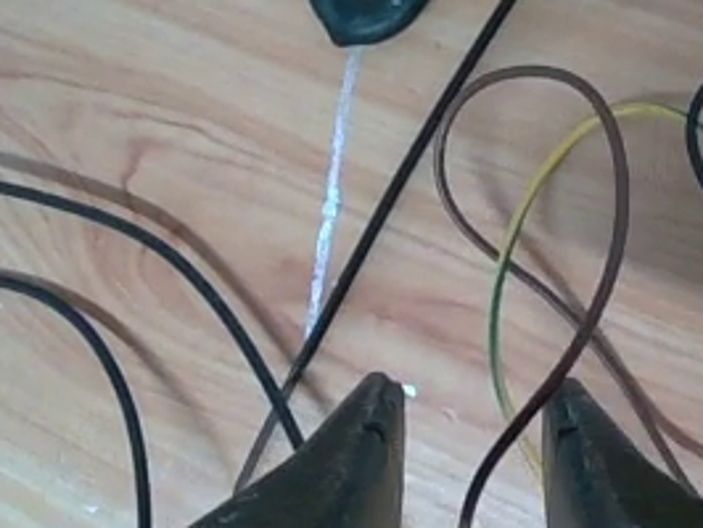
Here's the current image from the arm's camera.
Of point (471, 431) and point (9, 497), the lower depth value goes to point (471, 431).
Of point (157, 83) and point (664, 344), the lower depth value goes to point (664, 344).
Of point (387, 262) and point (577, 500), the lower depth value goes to point (577, 500).
